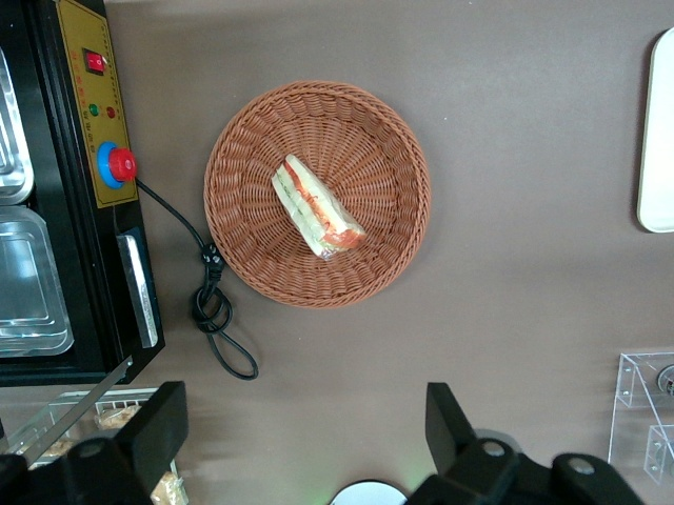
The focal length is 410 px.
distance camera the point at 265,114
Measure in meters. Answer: That's 0.514 meters.
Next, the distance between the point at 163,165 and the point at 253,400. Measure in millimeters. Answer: That's roughly 391 millimeters.
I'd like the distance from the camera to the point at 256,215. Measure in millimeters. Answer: 575 millimeters.
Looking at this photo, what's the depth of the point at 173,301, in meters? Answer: 0.627 meters, roughly.
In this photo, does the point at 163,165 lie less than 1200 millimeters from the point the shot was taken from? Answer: yes
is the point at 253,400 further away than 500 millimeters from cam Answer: yes
